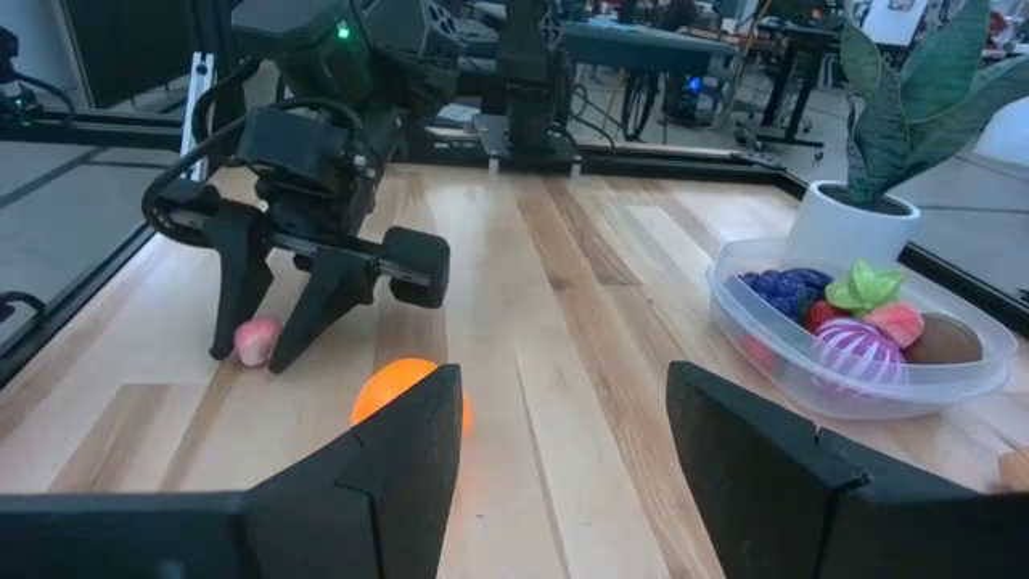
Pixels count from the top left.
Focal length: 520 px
Q: With the gripper opened to 0.05 m, will the small pink ball near <259, 332> fit between the fingers?
A: Yes
Q: Give me the range from the camera to the small pink ball near <259, 332>.
A: 0.291 m
Q: Pick the farther one: the pink fruit near <894, 319> or the orange near <402, 369>.
A: The pink fruit
